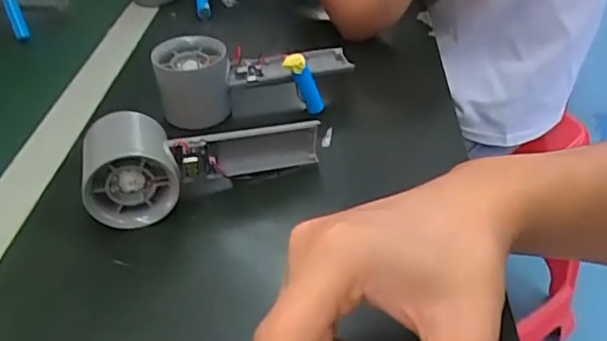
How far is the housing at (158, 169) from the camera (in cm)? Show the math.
Opposite edges: (81, 161), (318, 161)
Real span ≈ 15.7 cm
Apparent span = 318 − 81 = 237 px
Focal length ≈ 570 px
Depth = focal length × real span ÷ apparent span = 570 × 15.7 ÷ 237 = 37.8 cm
